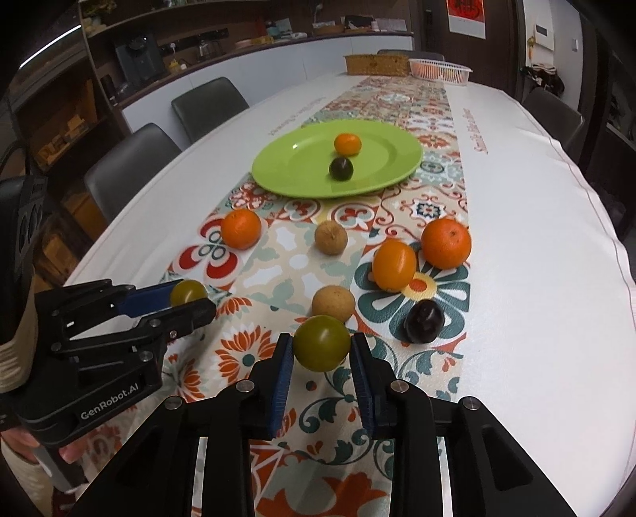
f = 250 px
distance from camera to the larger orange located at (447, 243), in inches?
6.3 inches
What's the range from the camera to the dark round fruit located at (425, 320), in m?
0.138 meters
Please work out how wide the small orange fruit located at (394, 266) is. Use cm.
3.1 centimeters
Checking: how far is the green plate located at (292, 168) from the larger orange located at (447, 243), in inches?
8.8 inches
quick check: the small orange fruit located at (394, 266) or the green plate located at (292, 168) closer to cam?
The small orange fruit
